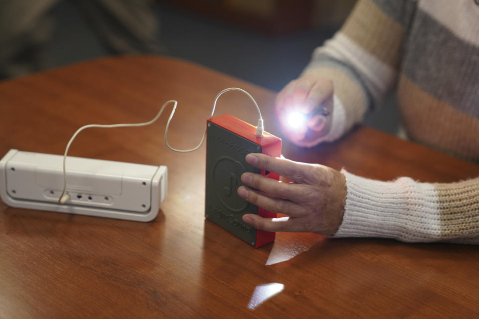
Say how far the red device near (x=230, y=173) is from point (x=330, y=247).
0.18 m.

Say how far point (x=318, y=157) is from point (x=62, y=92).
0.55 m.

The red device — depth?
1.07 m.

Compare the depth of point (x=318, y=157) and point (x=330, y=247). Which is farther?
Point (x=318, y=157).

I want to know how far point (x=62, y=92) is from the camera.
1.49 m.

